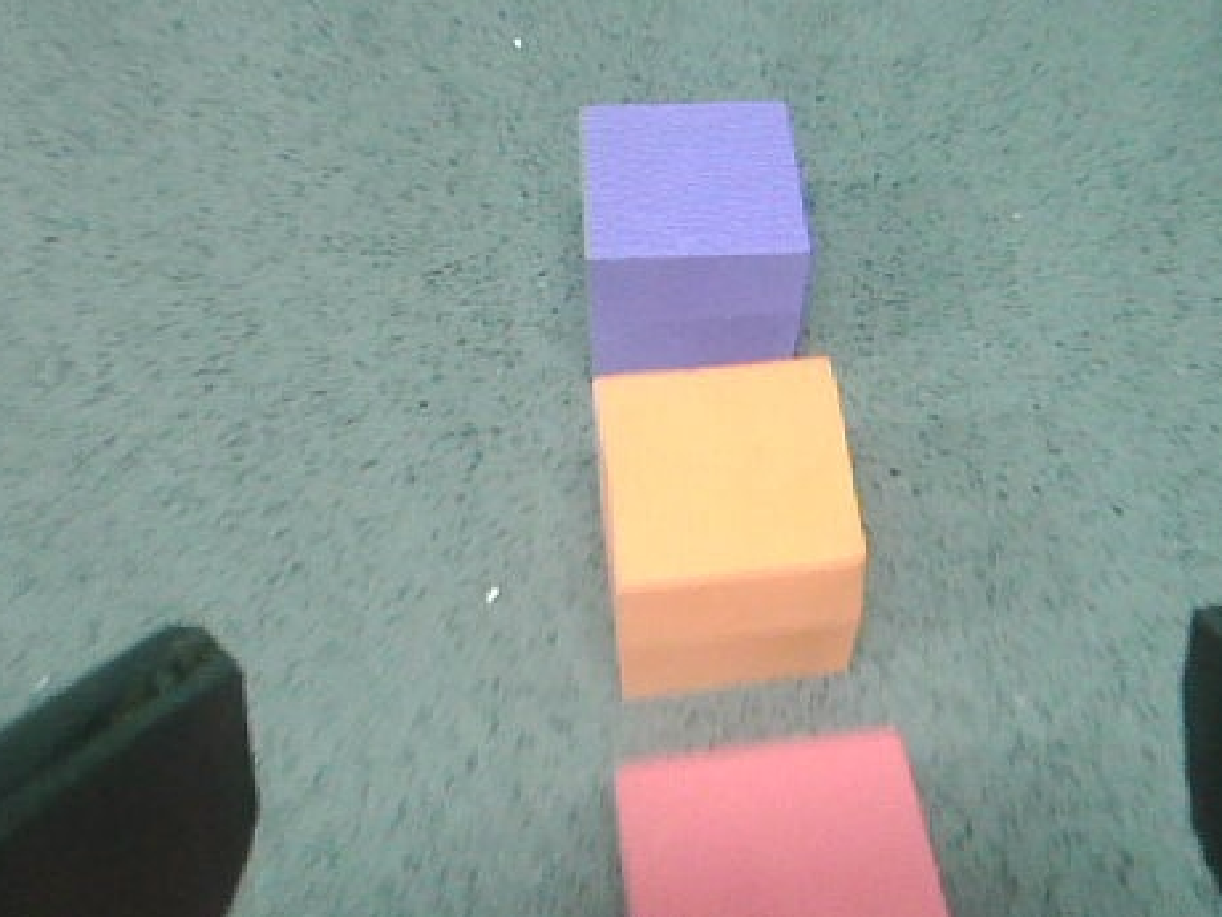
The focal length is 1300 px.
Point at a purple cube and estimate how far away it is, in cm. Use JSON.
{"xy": [694, 190], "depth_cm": 35.8}
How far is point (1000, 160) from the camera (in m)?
0.459
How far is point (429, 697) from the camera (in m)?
0.333
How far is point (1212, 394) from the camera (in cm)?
40.0
